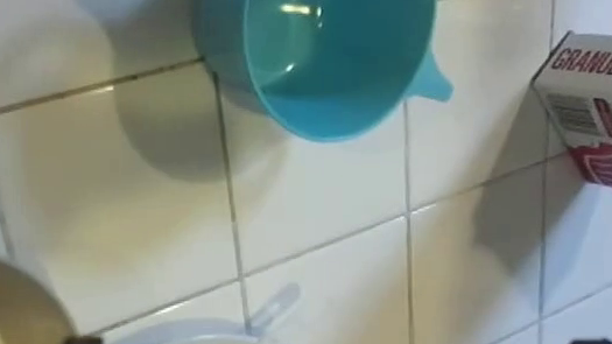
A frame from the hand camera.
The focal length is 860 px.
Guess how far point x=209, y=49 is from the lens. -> The camera is 37.4cm from point x=209, y=49.
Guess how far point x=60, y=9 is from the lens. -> The camera is 34.3cm from point x=60, y=9.
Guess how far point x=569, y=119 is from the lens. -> The camera is 53.4cm from point x=569, y=119.
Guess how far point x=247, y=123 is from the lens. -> The camera is 41.2cm from point x=247, y=123.
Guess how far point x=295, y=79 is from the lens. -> The camera is 40.9cm from point x=295, y=79.
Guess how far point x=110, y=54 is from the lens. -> The camera is 36.0cm from point x=110, y=54.
